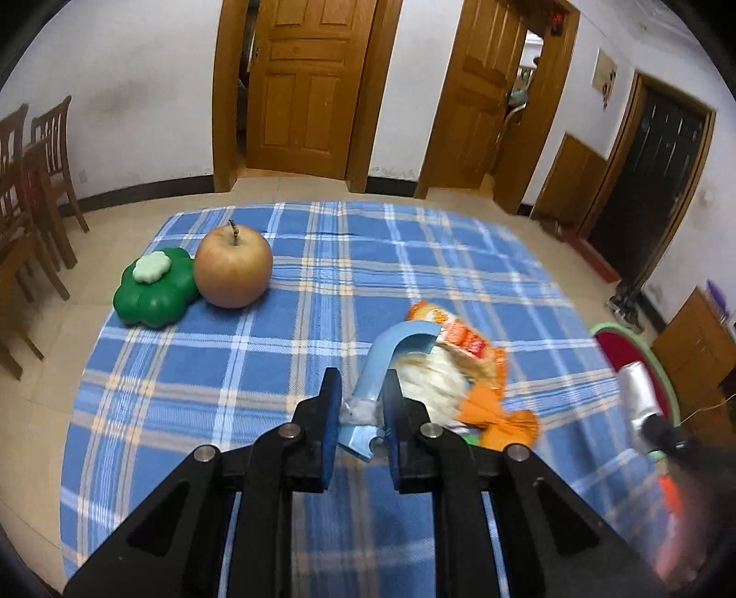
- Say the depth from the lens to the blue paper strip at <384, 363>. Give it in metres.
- 0.12 metres
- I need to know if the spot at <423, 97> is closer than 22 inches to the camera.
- No
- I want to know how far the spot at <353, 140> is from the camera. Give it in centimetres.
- 163 centimetres
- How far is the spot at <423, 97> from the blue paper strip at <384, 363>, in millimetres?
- 1801 millimetres
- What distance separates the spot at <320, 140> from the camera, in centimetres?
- 170 centimetres
